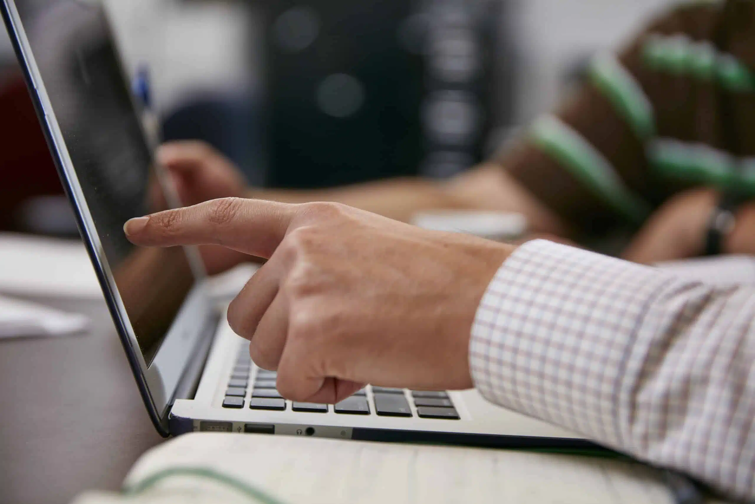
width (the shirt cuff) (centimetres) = 7.5
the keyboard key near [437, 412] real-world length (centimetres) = 2.0
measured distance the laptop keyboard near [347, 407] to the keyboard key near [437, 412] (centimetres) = 4.3
